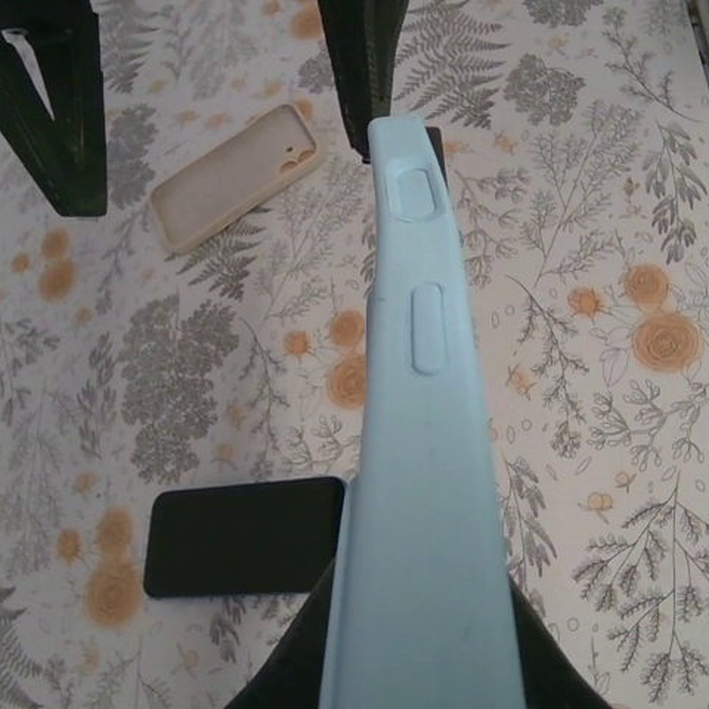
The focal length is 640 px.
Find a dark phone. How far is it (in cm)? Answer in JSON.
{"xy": [241, 538], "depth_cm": 41.6}
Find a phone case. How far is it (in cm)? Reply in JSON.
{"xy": [268, 155], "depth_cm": 53.8}
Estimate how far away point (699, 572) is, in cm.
34.4
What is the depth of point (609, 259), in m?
0.42
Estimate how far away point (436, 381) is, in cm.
7.6
